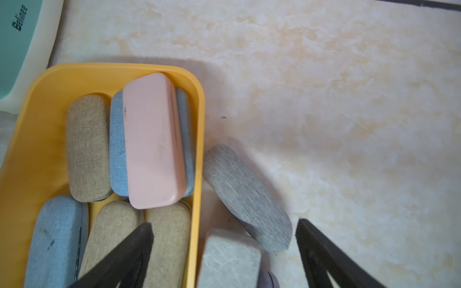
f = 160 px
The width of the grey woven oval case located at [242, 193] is 2 in.
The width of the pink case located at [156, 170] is 3 in.
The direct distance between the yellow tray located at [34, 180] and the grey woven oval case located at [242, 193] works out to 12 in.
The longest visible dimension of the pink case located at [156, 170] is 7 in.
